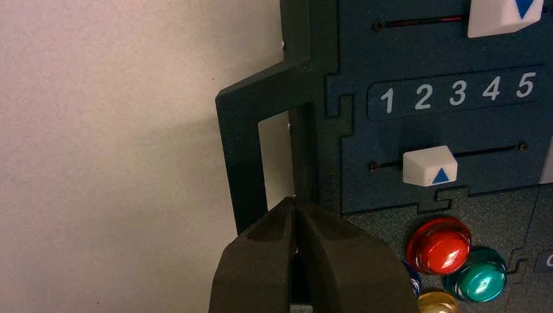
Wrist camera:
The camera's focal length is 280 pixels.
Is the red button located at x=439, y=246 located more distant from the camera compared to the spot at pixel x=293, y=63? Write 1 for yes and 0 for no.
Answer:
1
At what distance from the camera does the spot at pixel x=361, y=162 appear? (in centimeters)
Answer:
Roughly 12.1 centimeters from the viewpoint.
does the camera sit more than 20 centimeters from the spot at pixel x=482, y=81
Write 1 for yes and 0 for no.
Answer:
0
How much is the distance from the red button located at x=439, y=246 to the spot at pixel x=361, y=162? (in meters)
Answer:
It's about 0.059 meters.
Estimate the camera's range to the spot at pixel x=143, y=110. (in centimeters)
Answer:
Maybe 19.0 centimeters.
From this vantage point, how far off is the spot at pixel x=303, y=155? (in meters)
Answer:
Its depth is about 0.137 meters.
